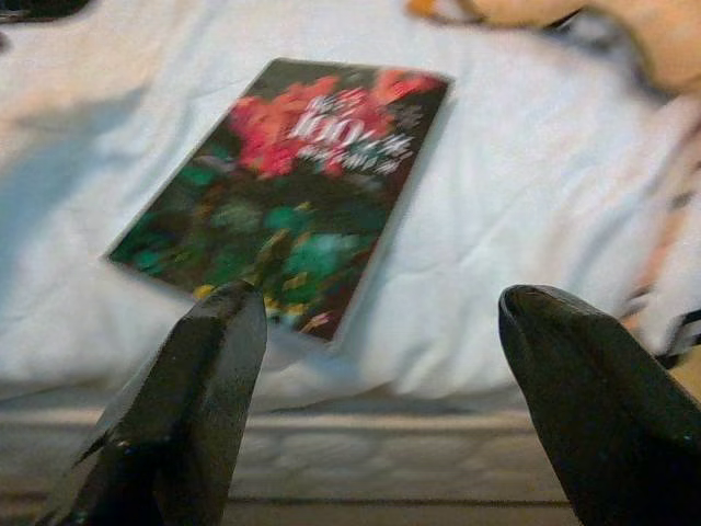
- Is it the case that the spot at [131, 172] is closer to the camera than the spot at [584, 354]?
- no
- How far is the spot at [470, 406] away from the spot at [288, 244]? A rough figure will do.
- 146 millimetres
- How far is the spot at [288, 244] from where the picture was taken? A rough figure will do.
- 249 millimetres
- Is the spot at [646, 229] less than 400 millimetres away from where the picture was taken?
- yes
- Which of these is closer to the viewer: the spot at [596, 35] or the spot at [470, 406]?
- the spot at [470, 406]
